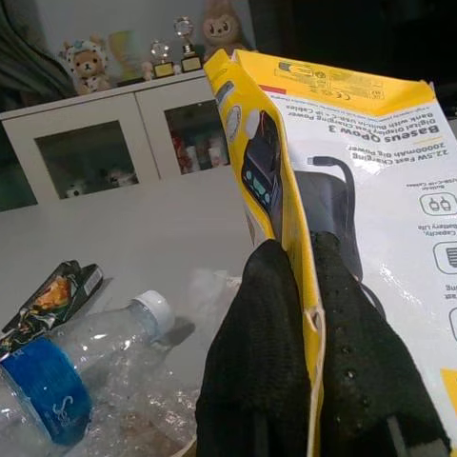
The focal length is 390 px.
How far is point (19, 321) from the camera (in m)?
0.290
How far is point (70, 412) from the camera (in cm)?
18.2
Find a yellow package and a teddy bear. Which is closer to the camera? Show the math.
Yellow package: pixel (369, 137), depth: about 16.1 cm
Teddy bear: pixel (84, 56), depth: about 120.6 cm
Comparison: 16.1 < 120.6
Answer: yellow package
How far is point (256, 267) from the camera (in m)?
0.080
